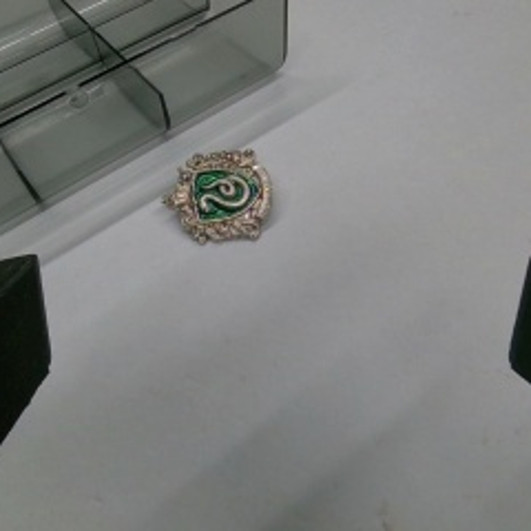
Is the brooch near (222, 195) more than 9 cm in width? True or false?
false
